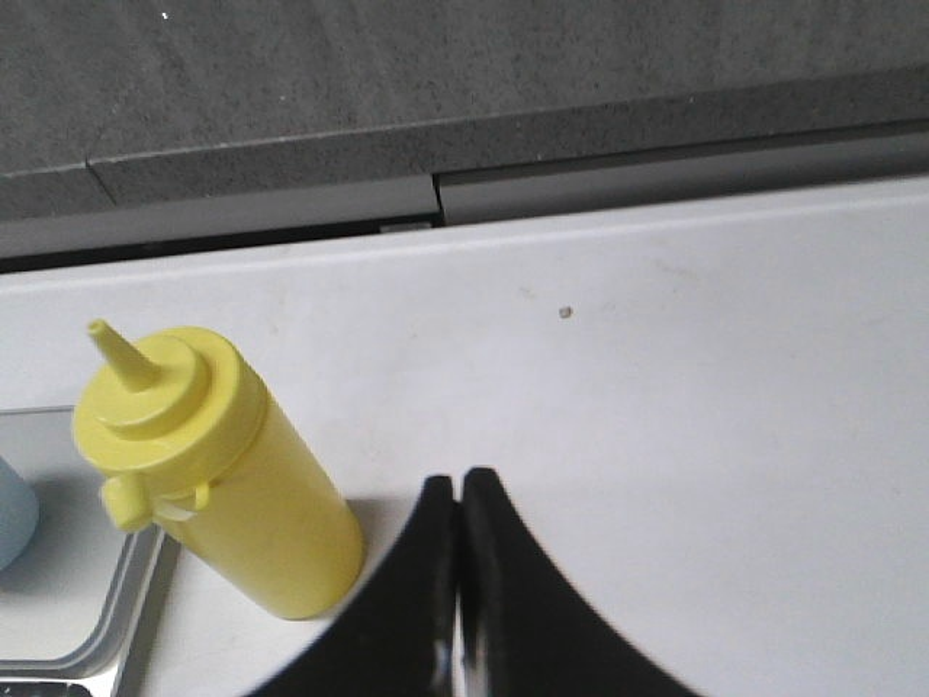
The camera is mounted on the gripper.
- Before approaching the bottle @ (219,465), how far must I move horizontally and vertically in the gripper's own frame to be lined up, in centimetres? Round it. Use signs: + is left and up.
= +8, -6
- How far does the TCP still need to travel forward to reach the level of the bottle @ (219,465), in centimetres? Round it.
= 11
